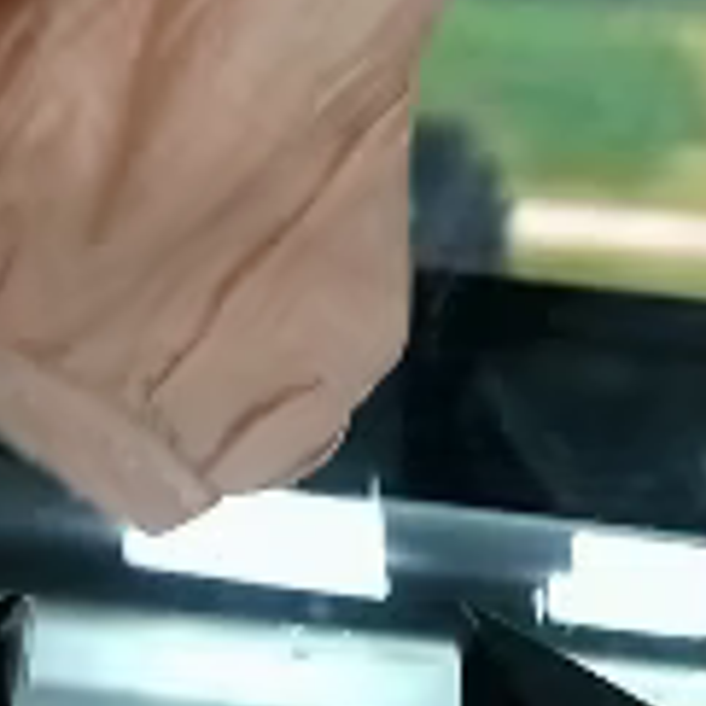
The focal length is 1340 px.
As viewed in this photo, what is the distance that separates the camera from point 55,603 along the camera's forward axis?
195mm

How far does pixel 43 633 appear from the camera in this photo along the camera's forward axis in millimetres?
197

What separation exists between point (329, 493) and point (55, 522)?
40 millimetres

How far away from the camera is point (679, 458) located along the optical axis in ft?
0.619

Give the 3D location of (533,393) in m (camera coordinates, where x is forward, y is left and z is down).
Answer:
(0.184, -0.024, 0.006)

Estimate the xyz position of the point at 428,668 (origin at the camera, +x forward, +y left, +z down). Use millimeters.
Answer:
(200, -12, 48)

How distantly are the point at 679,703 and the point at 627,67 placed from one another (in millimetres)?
95

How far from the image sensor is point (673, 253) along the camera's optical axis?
0.178 m

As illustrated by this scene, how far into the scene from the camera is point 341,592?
0.195 metres

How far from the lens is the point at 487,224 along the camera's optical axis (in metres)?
0.176

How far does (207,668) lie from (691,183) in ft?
0.319

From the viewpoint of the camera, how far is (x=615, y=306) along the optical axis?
0.591 feet

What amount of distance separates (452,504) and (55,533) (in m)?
0.058

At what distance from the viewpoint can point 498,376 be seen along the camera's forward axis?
0.183 meters

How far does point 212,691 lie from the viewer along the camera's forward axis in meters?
0.202

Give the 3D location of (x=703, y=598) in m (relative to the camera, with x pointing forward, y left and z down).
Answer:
(0.197, -0.051, 0.036)
